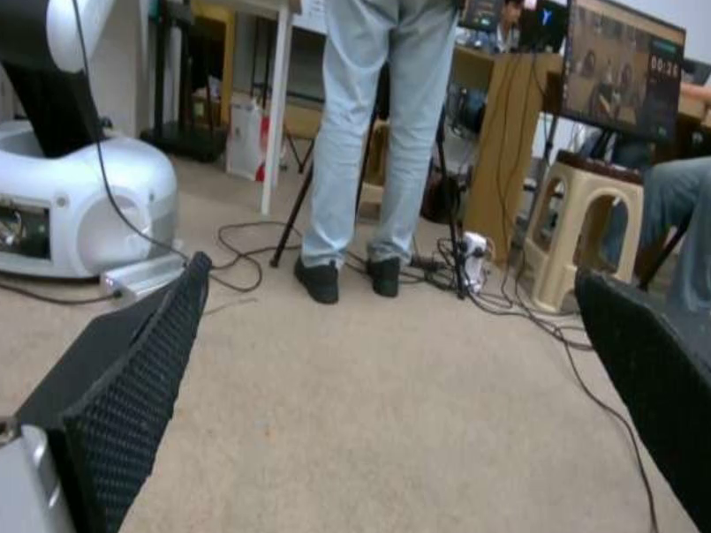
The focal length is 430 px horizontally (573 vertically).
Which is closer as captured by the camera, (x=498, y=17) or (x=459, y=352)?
(x=459, y=352)

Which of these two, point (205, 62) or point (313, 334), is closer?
point (313, 334)

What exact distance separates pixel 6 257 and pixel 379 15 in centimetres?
103.4

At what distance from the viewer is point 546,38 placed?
8.185 ft

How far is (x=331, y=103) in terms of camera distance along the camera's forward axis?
1245 mm

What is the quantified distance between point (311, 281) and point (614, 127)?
3.807ft

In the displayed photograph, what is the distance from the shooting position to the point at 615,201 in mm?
1734

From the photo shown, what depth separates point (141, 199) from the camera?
113.7 centimetres

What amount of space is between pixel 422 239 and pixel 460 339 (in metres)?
0.913

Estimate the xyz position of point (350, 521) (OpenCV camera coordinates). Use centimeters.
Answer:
(-0.9, 31.0, 68.3)

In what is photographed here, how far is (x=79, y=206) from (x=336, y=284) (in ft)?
2.244

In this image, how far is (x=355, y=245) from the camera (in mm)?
1840

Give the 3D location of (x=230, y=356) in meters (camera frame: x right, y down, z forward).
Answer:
(-0.288, 0.158, 0.991)

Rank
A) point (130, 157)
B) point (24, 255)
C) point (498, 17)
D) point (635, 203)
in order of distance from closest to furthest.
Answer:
point (24, 255) < point (130, 157) < point (635, 203) < point (498, 17)

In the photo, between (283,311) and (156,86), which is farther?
(156,86)

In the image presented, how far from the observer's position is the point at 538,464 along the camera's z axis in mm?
895

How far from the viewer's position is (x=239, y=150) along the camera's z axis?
233.4 cm

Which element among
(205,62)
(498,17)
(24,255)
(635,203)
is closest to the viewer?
(24,255)

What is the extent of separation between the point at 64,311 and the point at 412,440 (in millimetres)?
821

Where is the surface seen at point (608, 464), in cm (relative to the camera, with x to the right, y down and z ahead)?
(57.3, 33.7, 94.6)

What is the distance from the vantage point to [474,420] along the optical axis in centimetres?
97.9

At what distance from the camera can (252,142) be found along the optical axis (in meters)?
2.300

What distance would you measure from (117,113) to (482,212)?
6.243 feet
